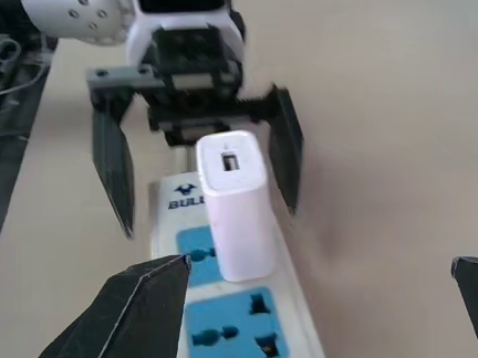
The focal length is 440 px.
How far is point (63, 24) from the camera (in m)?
0.276
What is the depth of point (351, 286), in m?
0.204
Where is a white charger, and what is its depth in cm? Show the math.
Location: (230, 158)
Endpoints: (224, 133), (255, 278)
Size in the image = sqrt((255 - 224)^2 + (278 - 133)^2) = 148 px
Real size ≈ 5.8 cm
Distance from the camera = focal length * real size / size in the image = 440 * 5.8 / 148 = 17.2 cm
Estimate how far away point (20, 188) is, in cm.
27.4
